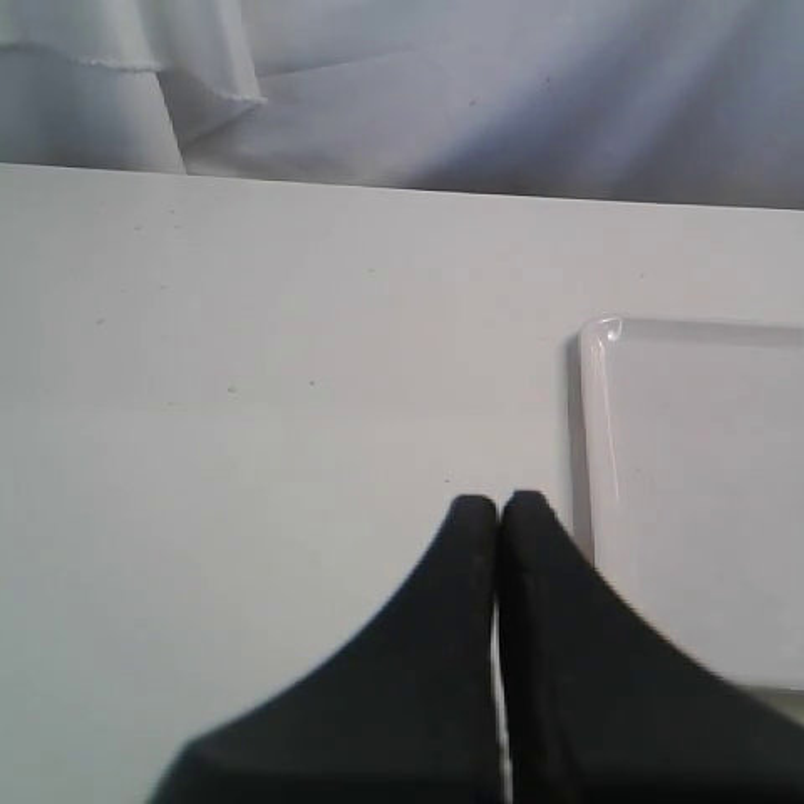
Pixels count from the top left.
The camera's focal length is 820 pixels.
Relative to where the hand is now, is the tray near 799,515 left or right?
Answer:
right
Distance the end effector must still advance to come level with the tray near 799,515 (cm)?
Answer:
23.3cm
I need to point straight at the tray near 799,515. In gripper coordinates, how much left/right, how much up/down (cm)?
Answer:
14.0cm to the right / 12.7cm down
